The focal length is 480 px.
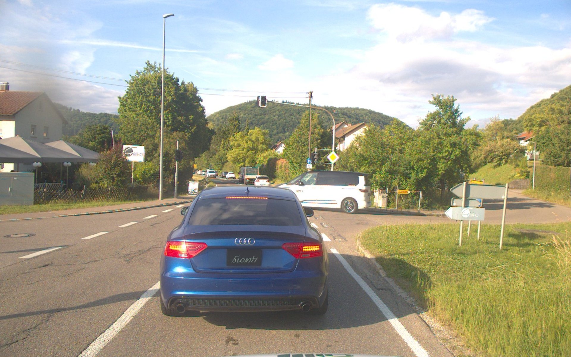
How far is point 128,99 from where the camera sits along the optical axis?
6840cm

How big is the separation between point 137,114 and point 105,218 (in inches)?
2050

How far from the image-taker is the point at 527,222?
19939 mm

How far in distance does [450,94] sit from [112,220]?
67.0 ft

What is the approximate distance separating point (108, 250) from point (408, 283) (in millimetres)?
6291

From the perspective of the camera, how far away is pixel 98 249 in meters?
10.4

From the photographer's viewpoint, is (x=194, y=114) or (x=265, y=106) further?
(x=194, y=114)

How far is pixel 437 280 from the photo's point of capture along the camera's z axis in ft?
23.4

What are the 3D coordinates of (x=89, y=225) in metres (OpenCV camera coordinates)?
(-6.71, 1.58, 16.09)

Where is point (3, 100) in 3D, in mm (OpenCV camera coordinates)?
(-30010, -7531, 50235)

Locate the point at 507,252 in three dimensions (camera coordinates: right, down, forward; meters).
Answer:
(5.08, 1.72, 11.23)

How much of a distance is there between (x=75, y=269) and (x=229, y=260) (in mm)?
4716

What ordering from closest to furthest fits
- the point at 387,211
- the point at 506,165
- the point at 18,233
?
1. the point at 18,233
2. the point at 387,211
3. the point at 506,165

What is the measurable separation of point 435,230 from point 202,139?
5987 centimetres

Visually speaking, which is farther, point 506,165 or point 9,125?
point 506,165

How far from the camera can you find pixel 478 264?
8958mm

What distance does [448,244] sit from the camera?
35.8ft

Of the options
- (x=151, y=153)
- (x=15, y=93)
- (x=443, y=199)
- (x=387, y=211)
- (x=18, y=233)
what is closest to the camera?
(x=18, y=233)

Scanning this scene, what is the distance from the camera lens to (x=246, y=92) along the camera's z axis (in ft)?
161

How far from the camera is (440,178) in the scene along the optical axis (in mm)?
29552

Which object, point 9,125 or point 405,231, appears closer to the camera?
point 405,231

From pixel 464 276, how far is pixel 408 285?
98 centimetres

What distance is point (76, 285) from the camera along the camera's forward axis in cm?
675
